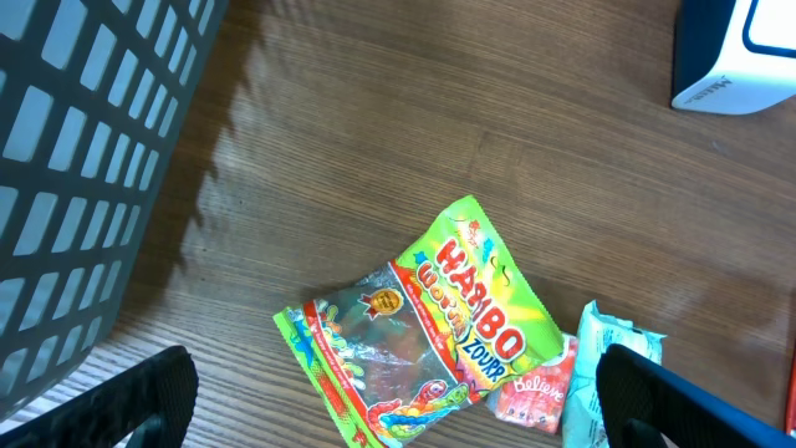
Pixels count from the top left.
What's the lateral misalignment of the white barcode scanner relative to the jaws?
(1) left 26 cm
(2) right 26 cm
(2) right 26 cm
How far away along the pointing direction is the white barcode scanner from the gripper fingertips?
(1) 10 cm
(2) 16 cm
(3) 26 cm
(3) 26 cm
